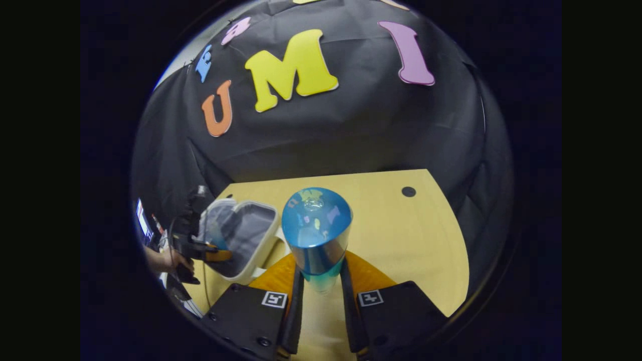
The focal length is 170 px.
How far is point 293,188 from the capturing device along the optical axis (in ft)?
2.403

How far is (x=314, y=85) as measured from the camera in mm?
483

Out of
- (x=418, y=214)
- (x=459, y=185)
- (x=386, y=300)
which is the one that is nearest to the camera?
(x=386, y=300)

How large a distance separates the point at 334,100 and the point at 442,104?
432 mm

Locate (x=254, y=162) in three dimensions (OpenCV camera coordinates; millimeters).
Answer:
(-342, -198, 815)

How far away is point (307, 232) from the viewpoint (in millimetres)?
75

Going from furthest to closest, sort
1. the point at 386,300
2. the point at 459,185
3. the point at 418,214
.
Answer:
the point at 459,185 → the point at 418,214 → the point at 386,300

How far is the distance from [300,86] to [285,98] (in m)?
0.088

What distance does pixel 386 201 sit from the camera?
1.697ft

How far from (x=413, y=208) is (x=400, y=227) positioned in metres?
0.097

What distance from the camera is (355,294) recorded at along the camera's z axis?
3.10 inches

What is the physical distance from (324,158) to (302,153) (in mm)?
103

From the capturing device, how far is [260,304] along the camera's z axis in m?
0.062

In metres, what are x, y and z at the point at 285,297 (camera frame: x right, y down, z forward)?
(-0.018, 0.064, 0.072)

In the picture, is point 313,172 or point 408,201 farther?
point 313,172

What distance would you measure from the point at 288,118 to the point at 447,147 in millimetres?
694

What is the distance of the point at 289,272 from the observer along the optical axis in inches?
4.15

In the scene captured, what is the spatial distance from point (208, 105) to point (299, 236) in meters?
1.007

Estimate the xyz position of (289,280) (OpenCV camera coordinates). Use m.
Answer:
(-0.020, 0.064, 0.095)

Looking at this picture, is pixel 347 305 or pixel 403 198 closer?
pixel 347 305

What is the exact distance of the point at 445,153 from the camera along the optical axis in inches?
21.27

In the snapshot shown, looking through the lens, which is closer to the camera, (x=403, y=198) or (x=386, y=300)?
(x=386, y=300)

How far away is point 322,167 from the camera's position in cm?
74.7
